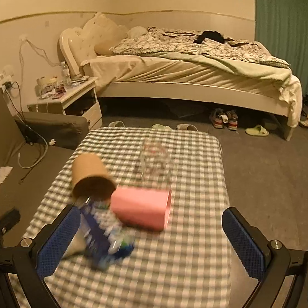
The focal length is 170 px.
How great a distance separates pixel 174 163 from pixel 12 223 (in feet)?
1.13

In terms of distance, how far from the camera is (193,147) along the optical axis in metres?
0.44

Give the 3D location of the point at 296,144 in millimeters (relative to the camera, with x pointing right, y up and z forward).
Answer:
(1379, 103, 1219)

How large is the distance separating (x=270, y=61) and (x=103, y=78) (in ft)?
4.57

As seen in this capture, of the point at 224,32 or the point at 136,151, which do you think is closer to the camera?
the point at 136,151

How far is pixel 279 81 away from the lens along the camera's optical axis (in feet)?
3.15

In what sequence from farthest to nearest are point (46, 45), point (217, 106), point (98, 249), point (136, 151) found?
1. point (217, 106)
2. point (46, 45)
3. point (136, 151)
4. point (98, 249)

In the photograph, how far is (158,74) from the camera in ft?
4.05

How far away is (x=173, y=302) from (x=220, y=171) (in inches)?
11.36

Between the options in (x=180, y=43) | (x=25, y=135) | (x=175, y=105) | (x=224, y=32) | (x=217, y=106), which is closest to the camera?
(x=25, y=135)

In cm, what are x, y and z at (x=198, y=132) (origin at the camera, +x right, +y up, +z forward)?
(13.1, 6.3, 48.9)

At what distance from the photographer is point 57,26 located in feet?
3.31

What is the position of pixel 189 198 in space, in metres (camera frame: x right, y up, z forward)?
(0.071, -0.087, 0.322)

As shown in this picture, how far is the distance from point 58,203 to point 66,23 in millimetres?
1679

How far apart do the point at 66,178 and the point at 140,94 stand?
1135 mm

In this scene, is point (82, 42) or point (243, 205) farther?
point (82, 42)

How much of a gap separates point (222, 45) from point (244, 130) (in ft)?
2.91

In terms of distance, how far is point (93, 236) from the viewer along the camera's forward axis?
0.678 feet

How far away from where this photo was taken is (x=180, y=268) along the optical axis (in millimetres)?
220

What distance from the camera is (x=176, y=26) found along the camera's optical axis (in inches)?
80.43

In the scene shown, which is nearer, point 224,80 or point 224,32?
point 224,80

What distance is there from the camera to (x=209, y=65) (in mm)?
1094

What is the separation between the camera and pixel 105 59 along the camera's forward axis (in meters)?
1.27
